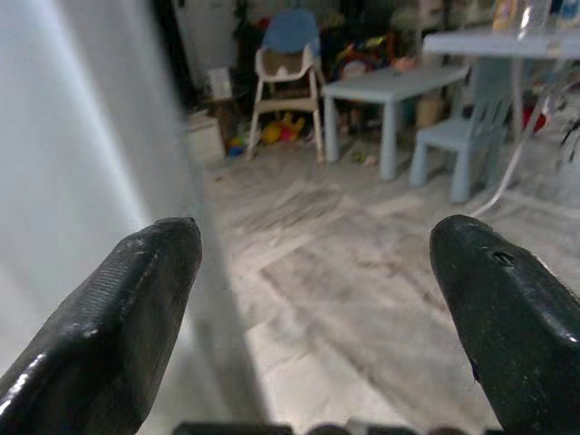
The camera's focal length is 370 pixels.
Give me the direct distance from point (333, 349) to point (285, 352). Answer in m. 0.14 metres.
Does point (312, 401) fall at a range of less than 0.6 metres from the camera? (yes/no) No.
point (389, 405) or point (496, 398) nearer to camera Point (496, 398).
